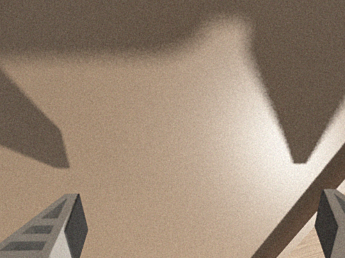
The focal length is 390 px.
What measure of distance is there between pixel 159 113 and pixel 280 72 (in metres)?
0.043

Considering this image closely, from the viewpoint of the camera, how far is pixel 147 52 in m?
0.122

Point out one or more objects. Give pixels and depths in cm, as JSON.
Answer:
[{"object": "tray", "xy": [184, 95], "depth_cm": 13.0}]

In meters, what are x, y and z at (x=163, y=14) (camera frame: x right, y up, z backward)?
(-0.003, 0.034, -0.115)

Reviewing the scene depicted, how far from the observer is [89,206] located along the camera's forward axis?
162 mm

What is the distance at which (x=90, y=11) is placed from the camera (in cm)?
11.6

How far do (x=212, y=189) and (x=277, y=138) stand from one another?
34 millimetres

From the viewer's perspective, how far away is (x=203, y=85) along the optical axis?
0.419ft

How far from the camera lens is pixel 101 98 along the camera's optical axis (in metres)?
0.133

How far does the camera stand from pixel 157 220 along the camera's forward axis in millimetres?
166

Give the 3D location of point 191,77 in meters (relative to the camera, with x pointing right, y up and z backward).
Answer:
(0.006, 0.017, -0.126)

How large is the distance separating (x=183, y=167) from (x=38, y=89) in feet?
0.191

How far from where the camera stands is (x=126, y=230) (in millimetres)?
170

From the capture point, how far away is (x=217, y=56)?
12.1 cm

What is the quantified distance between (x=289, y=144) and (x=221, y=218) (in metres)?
0.046
